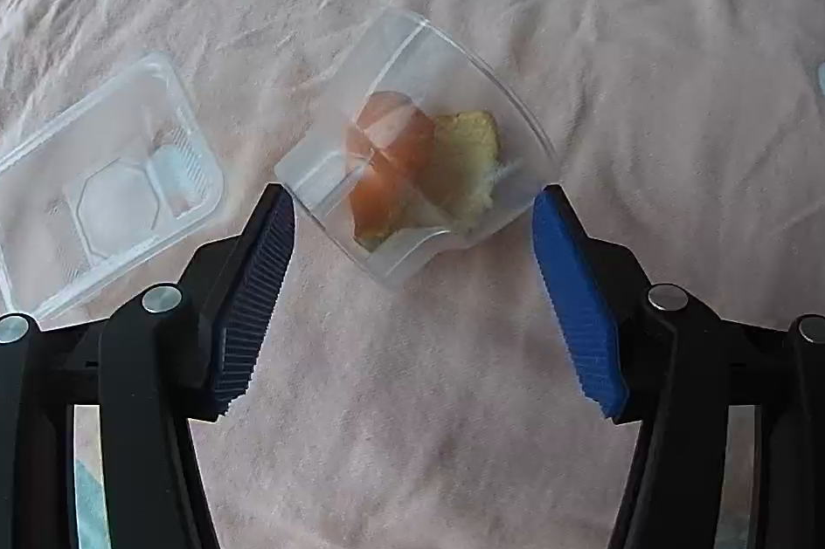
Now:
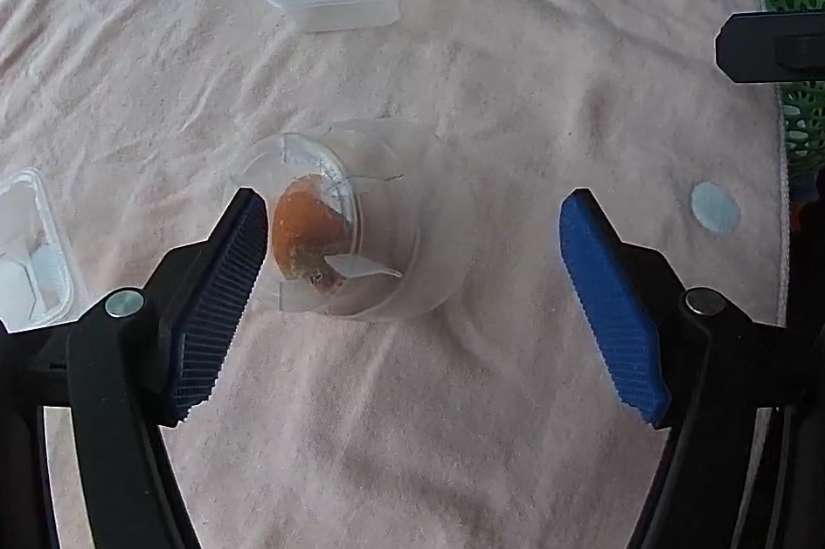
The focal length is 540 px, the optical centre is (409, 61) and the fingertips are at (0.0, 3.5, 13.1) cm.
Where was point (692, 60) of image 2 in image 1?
out of view
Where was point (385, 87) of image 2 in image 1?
out of view
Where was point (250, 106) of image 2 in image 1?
out of view
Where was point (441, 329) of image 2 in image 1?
[612, 199]
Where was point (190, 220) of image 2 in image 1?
[341, 100]
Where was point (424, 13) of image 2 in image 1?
out of view
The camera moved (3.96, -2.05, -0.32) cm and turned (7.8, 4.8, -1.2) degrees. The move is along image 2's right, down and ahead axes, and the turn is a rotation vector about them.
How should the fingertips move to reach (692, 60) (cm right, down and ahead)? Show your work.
Match in image 1: out of view, so can't triangulate
Depth by eye ≈ 22.2 cm
Right of the camera ≈ 12.9 cm
Down from the camera ≈ 0.0 cm
Offset = (right, down, depth) − fingertips = (12.9, 0.0, 22.2) − (0.0, 3.5, 13.1) = (12.9, -3.5, 9.1) cm
Between the fingers? no
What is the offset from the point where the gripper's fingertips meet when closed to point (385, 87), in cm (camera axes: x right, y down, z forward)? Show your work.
Match in image 1: out of view, so can't triangulate
Depth by eye ≈ 21.1 cm
Right of the camera = (x − centre x) × depth ÷ focal length = (385 − 409) × 21.1 ÷ 540 = -0.9 cm
Down from the camera = (y − centre y) × depth ÷ focal length = (87 − 61) × 21.1 ÷ 540 = 1.0 cm
Offset = (right, down, depth) − fingertips = (-0.9, 1.0, 21.1) − (0.0, 3.5, 13.1) = (-0.9, -2.5, 8.0) cm
Between the fingers? no
